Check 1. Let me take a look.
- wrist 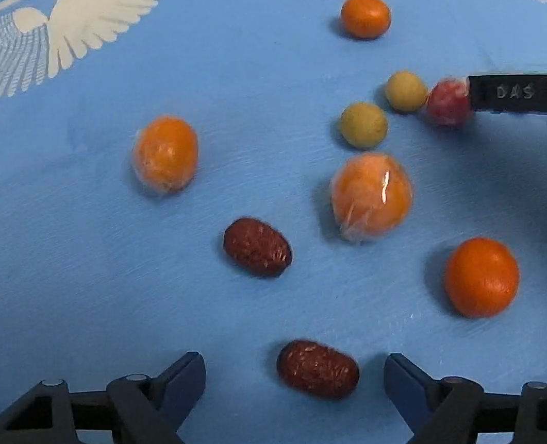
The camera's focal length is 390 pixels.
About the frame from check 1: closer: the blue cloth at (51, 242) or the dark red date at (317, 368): the dark red date
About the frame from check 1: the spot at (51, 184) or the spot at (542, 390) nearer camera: the spot at (542, 390)
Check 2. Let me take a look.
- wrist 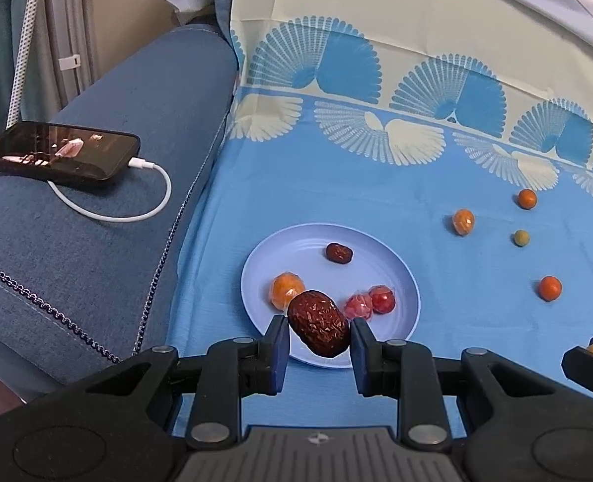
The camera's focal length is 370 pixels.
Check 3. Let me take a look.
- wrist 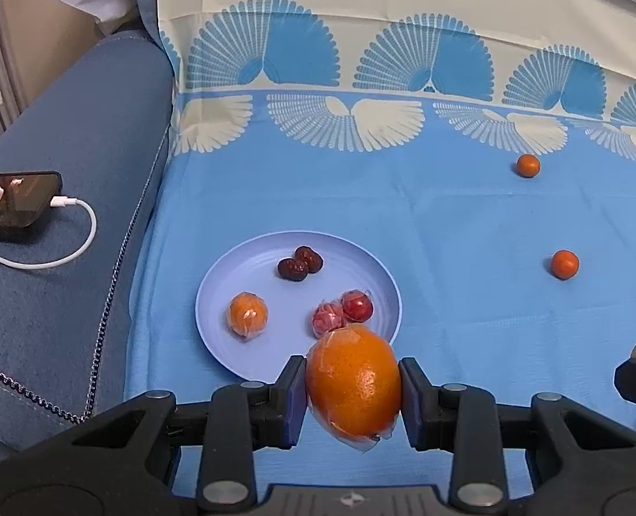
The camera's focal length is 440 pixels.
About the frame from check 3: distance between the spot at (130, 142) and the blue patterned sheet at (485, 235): 0.47 m
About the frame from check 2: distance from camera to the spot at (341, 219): 0.53 m
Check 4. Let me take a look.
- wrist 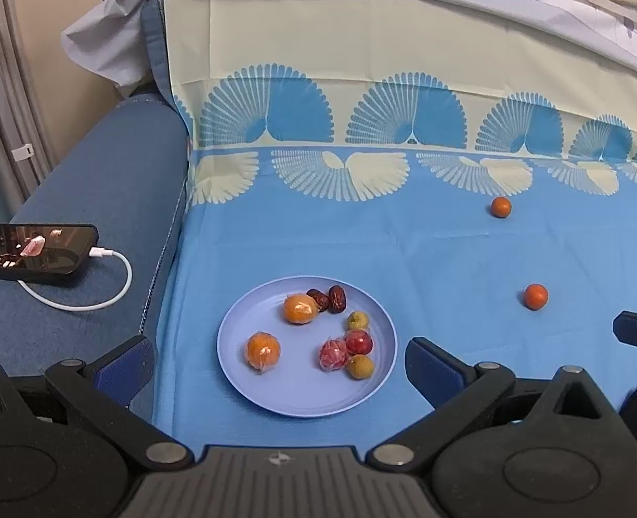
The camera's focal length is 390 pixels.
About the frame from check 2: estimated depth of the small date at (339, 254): 0.45 m
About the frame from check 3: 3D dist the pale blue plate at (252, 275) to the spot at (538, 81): 0.71 m
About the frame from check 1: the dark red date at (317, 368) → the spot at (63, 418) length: 0.10 m
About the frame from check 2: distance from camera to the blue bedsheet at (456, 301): 0.44 m
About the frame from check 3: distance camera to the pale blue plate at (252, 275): 0.47 m
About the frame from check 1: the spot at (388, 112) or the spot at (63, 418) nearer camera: the spot at (63, 418)
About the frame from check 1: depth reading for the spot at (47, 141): 0.23 m
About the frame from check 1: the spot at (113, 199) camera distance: 0.20 m
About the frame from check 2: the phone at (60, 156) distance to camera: 0.28 m
